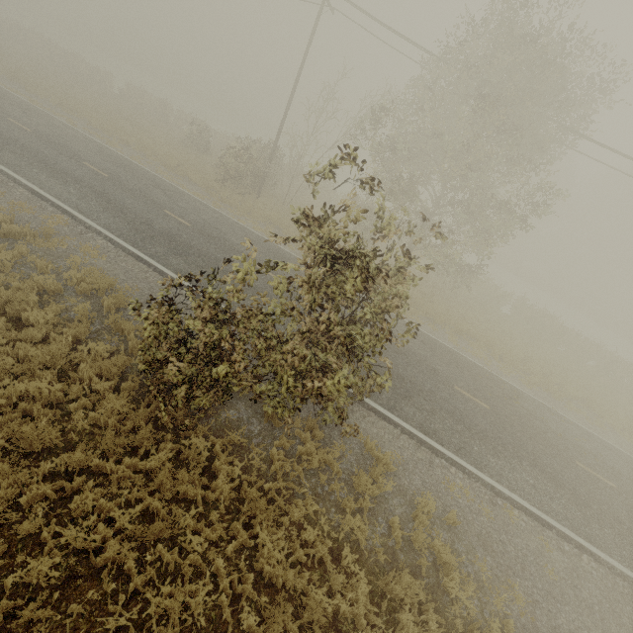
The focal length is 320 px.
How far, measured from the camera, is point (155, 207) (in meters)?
14.7

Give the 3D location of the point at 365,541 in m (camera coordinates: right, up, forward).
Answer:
(1.02, -4.67, 6.57)

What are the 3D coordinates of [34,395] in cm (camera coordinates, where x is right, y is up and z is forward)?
(-554, -154, 621)

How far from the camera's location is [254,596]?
17.2 ft

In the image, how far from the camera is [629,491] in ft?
38.3

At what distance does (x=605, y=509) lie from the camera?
10281 millimetres

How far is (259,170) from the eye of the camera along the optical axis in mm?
22125

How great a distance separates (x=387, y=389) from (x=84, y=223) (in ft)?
40.1

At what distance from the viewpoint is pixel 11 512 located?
4.99 meters

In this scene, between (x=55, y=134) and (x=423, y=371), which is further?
(x=55, y=134)

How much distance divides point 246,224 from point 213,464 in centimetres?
1464

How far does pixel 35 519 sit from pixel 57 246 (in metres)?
8.44

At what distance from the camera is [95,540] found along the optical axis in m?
5.13

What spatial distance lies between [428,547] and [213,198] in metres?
19.8

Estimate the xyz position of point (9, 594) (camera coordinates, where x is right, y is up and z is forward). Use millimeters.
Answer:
(-4211, -3818, 4340)

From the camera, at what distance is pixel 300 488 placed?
7.09 metres

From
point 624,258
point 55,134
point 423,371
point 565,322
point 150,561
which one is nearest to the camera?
point 150,561

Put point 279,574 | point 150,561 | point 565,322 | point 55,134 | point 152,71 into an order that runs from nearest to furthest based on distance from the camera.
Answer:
point 150,561 < point 279,574 < point 55,134 < point 565,322 < point 152,71

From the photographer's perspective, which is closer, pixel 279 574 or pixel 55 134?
pixel 279 574

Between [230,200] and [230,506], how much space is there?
1868 centimetres

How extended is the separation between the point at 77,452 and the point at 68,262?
6.45m

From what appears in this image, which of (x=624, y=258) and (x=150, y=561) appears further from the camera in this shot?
(x=624, y=258)
